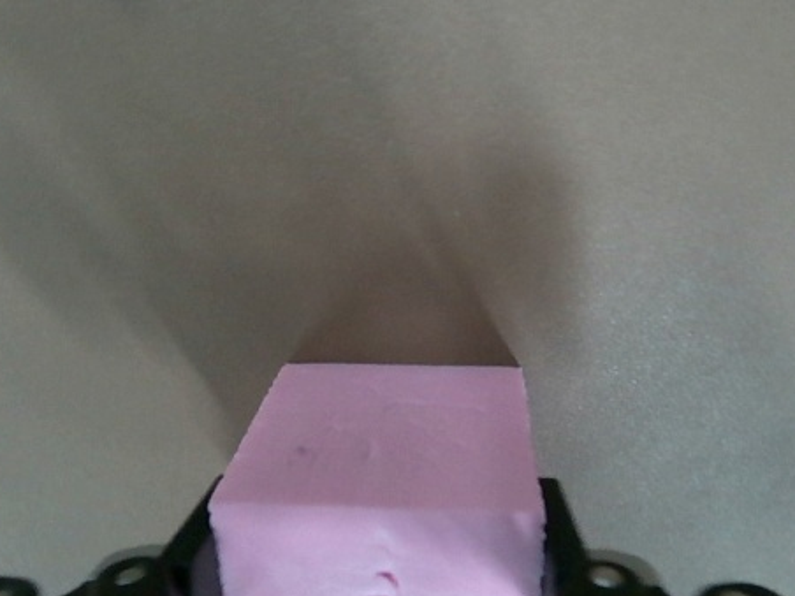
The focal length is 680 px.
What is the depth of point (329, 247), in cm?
17.0
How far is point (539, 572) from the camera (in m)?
0.12
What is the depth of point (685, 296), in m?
0.17
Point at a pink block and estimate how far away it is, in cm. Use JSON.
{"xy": [375, 508], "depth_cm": 12.2}
